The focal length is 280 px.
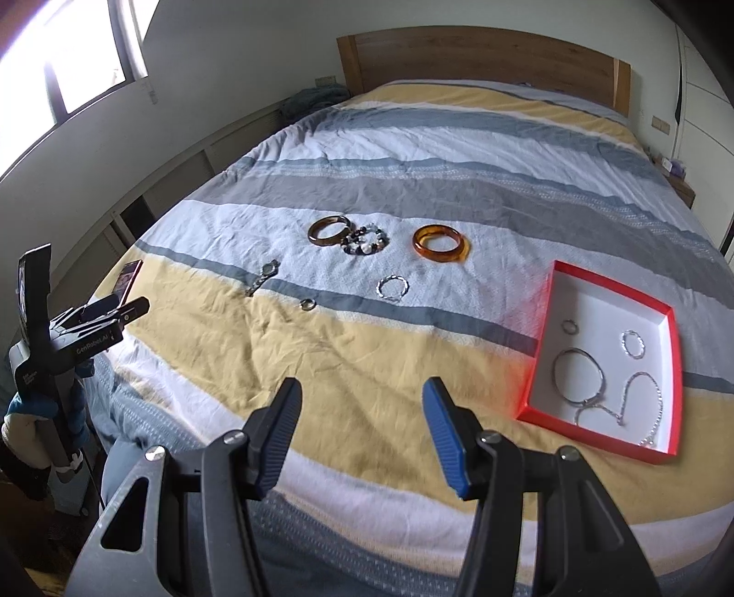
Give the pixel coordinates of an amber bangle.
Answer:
[439,244]

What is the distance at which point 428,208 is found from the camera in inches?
17.68

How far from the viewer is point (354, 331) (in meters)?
0.320

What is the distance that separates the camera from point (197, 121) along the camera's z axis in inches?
42.41

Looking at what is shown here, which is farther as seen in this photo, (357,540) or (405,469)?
(405,469)

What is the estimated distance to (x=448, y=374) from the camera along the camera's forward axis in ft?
0.855

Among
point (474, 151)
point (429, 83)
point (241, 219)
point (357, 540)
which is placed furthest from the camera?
point (429, 83)

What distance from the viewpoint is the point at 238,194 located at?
63.4cm

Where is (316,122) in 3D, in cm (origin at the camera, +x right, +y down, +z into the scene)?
(-20.6, -82.6, 104.3)

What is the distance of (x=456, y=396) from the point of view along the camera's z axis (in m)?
0.245

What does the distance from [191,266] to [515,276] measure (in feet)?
1.763

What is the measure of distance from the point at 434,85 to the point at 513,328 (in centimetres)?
138.5

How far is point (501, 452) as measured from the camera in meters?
0.068

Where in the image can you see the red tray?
[546, 331]

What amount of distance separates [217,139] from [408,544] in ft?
5.968

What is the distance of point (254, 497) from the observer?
62mm

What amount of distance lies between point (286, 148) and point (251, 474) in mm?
1022

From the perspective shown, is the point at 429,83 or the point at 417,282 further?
the point at 429,83

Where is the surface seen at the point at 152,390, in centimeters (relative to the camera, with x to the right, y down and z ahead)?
(-29.2, 11.3, 29.8)
